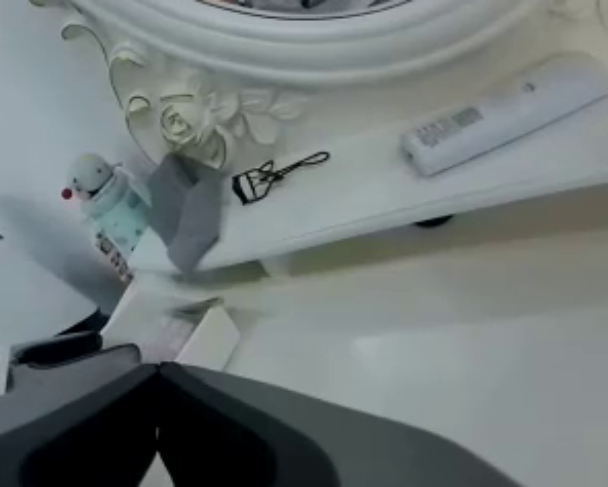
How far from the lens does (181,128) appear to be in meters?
0.30

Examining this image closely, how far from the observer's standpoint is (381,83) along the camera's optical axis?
0.27m

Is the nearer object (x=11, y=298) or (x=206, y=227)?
(x=206, y=227)

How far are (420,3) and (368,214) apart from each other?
0.582ft

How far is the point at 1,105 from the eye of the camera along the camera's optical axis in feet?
1.01

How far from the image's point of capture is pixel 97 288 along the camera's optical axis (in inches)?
30.90

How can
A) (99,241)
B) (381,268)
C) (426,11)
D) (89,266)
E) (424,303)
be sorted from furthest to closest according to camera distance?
(89,266)
(99,241)
(381,268)
(424,303)
(426,11)

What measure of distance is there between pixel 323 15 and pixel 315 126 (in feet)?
0.35

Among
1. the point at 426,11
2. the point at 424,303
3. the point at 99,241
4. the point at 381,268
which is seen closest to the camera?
the point at 426,11

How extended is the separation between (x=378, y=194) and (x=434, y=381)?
5.78 inches

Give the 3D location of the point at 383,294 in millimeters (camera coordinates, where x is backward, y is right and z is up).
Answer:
(-310, 74, -47)

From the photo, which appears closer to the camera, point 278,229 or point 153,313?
point 278,229

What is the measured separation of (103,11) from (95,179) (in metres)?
0.21

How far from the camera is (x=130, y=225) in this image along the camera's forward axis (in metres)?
0.38

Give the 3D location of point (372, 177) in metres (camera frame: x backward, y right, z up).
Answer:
(-0.277, 0.059, 0.054)

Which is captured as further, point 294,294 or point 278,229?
point 294,294

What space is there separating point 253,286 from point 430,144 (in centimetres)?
23.6

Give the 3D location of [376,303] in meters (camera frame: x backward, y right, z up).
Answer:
(-0.306, 0.068, -0.054)

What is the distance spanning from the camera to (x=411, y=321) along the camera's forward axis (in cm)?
28.3

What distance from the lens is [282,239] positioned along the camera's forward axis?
27.4 centimetres

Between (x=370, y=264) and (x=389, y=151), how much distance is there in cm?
11.2

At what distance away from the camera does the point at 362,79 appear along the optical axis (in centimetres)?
26.5

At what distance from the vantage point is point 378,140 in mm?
304
